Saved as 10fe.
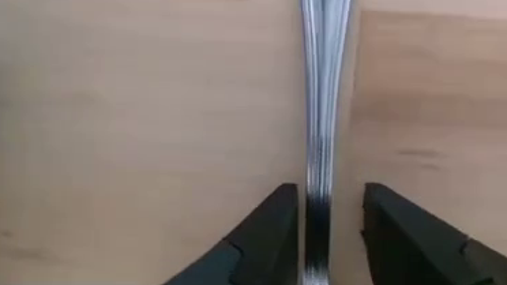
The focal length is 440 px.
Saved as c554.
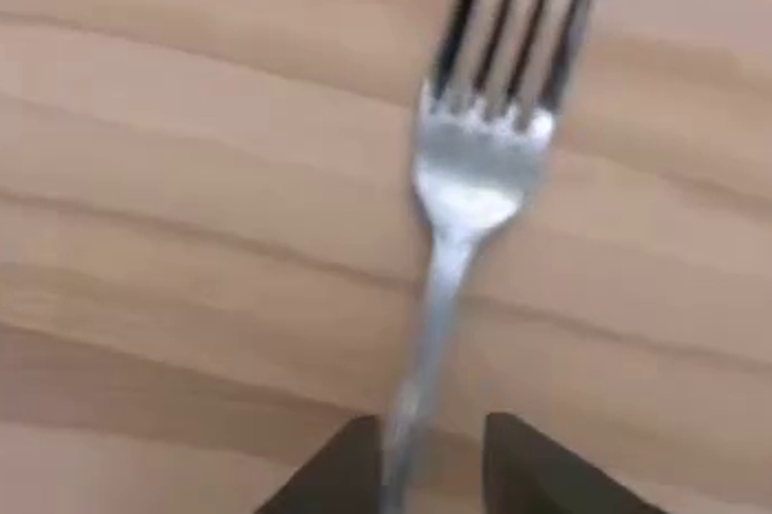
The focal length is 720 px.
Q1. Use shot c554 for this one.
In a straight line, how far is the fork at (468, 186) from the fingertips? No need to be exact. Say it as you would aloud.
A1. Six centimetres.

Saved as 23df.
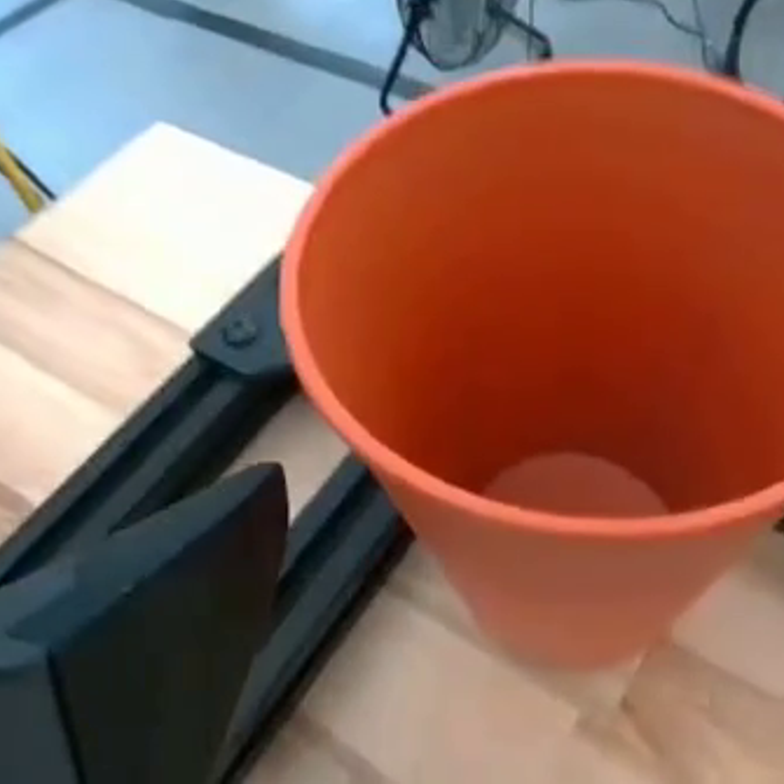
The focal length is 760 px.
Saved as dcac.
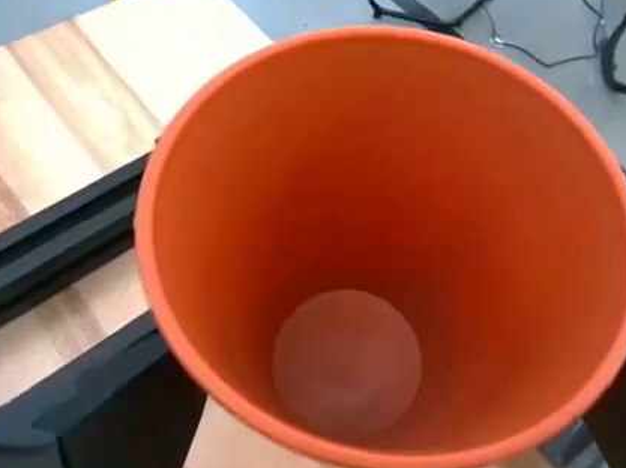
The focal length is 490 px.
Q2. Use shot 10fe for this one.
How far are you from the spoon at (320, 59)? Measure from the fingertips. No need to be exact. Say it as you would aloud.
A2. Four centimetres.

